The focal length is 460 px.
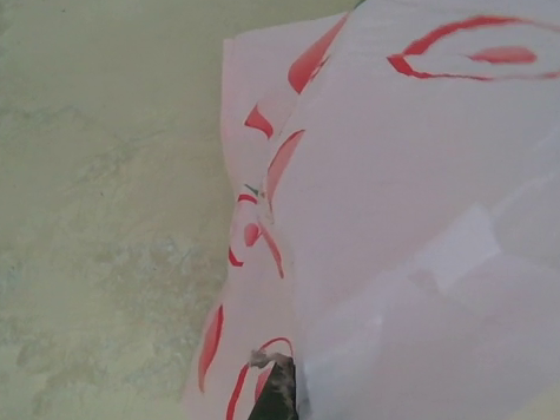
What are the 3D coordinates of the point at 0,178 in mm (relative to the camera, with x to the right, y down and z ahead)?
(-257, -29, 427)

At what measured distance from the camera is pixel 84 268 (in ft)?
1.309

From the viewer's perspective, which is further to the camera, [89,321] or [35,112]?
[35,112]

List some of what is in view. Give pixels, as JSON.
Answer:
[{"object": "pink film", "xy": [449, 248]}]

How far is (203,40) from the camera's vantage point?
42.0 cm

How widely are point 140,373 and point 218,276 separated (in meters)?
0.102

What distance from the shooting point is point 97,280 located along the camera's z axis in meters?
0.396

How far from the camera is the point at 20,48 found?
0.448 metres

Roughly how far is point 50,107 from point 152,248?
0.170 m

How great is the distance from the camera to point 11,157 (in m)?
0.429

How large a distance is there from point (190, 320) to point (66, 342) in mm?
111

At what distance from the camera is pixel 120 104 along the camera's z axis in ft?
1.382

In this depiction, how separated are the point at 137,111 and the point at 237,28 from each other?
4.59 inches

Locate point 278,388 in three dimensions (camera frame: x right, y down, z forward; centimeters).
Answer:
(0.0, 2.4, 6.0)

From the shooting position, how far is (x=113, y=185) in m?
0.408

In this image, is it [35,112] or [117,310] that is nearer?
[117,310]

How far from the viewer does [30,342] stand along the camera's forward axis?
0.395m

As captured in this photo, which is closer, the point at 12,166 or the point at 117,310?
the point at 117,310
